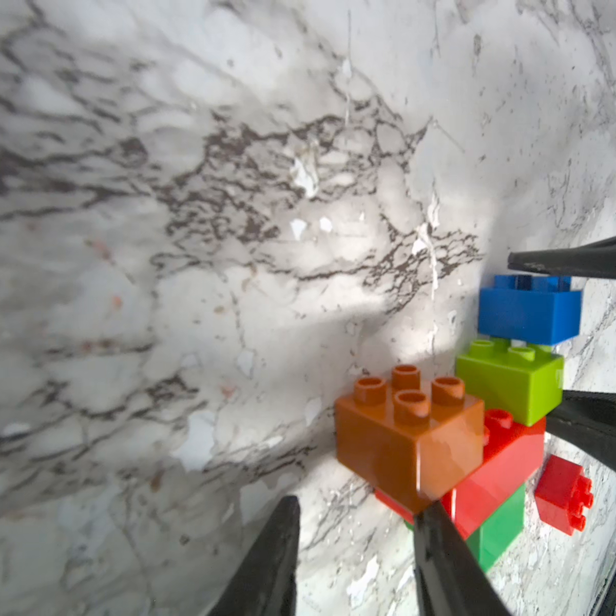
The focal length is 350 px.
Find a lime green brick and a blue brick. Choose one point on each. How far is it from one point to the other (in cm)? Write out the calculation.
Lime green brick: at (509, 375), depth ≈ 12.3 cm
Blue brick: at (530, 309), depth ≈ 13.0 cm
Difference in the image plane ≈ 2.5 cm
Depth difference = 13.0 - 12.3 = 0.7 cm
Total distance = √(difference in the image plane² + depth difference²) = √(2.5² + 0.7²) = 2.6 cm
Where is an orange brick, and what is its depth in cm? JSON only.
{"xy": [409, 428], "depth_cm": 8.4}
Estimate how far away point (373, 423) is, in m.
0.09
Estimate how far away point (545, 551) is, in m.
0.26
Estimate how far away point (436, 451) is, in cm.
8.4
